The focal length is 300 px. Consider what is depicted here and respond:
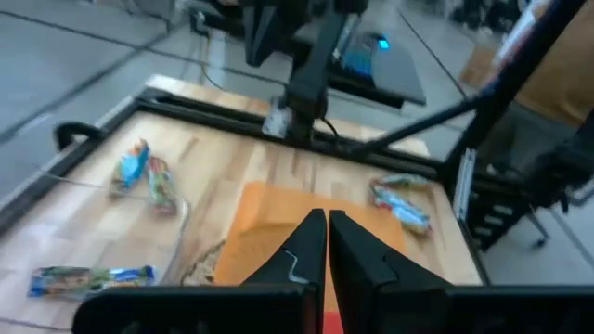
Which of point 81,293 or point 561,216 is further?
point 561,216

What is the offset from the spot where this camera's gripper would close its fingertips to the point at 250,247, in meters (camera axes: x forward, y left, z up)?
(0.350, 0.085, -0.099)

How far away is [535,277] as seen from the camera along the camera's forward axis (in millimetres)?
1733

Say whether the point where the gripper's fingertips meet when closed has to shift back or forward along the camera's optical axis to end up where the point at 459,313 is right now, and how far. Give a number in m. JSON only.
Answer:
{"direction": "back", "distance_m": 0.074}

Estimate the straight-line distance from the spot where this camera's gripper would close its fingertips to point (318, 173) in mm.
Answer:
530

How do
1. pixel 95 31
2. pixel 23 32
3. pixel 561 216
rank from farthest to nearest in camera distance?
pixel 95 31
pixel 23 32
pixel 561 216

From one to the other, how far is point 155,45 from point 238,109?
2730 millimetres

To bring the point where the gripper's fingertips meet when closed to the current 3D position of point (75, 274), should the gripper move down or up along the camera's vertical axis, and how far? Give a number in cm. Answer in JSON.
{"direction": "down", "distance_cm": 10.4}

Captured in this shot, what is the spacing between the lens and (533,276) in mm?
1733

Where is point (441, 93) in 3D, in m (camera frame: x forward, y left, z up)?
(3.169, -1.502, 0.815)

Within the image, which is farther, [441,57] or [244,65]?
[441,57]

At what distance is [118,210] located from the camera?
0.462 meters

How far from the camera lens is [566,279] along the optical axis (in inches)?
69.69

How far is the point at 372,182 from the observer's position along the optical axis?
2.094 feet

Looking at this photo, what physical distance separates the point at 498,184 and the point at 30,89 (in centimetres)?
269.3

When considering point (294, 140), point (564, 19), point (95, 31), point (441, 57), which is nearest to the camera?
point (564, 19)

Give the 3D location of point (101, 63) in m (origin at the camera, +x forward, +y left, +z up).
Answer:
(2.435, 1.617, 0.872)

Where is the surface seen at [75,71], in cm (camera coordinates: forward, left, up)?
(227.7, 171.2, 75.2)

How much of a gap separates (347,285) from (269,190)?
402mm

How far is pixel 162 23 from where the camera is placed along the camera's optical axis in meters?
3.312

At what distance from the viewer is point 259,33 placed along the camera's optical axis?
0.973ft

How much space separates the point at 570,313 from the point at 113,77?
2831mm

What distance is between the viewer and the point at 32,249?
1.276 ft

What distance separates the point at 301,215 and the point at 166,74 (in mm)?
2479

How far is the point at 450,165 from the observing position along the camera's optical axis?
68.5 centimetres

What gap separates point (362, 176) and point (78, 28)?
3354 millimetres

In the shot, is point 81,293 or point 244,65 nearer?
point 81,293
